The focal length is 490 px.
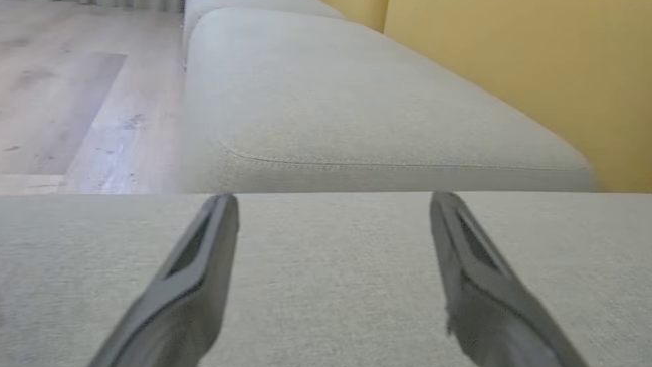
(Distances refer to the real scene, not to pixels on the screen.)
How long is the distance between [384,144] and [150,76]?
156.7 cm

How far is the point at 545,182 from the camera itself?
640 millimetres

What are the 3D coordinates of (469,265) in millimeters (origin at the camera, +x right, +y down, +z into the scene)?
(24, 14, 83)

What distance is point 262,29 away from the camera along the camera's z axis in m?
1.081

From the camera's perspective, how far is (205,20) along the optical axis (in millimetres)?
1316

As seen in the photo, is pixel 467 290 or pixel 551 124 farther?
pixel 551 124

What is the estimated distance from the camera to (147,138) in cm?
137.9

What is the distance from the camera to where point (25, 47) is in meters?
2.019

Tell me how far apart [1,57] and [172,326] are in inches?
88.02

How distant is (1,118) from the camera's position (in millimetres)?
1357

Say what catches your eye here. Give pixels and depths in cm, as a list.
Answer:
- yellow backrest (623,37): 70.1 cm

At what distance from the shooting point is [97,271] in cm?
25.7

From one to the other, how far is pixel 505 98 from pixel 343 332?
83.2cm

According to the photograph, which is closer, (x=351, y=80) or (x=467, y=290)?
(x=467, y=290)

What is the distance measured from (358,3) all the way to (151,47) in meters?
1.118

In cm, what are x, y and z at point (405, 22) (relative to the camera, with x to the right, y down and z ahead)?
(23.6, -47.7, 143.6)

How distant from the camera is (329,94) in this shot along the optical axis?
68.5 cm

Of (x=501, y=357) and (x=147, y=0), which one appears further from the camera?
(x=147, y=0)
